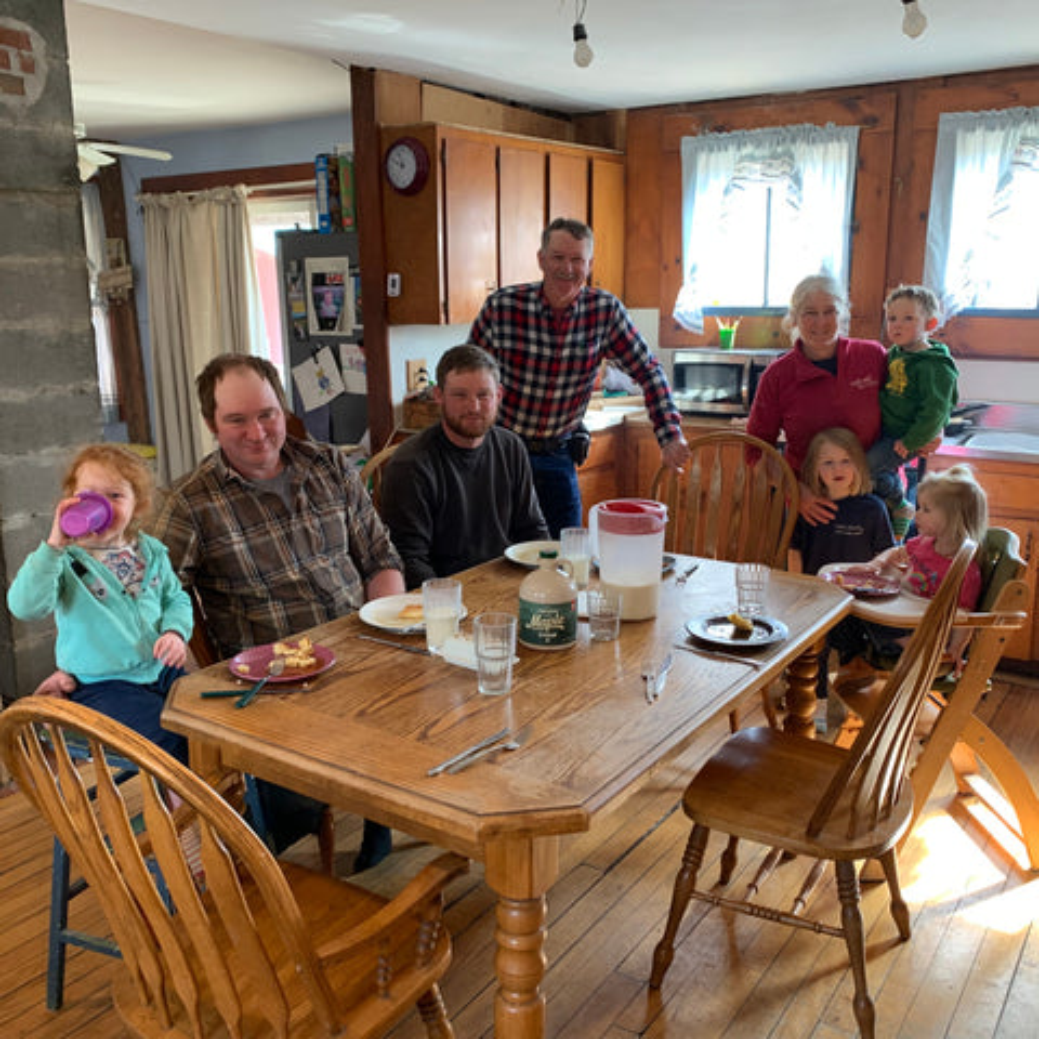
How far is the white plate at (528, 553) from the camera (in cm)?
241.6
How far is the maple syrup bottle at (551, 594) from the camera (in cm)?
185.7
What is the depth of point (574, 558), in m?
2.230
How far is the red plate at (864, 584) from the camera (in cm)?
244.4
